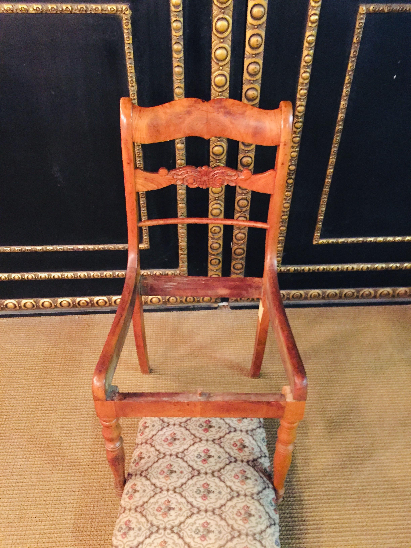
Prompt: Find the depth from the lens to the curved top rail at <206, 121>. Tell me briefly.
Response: Around 4.4 feet.

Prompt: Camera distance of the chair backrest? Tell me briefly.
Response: 4.6 feet.

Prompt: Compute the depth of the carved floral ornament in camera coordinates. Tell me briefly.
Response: 4.6 feet or so.

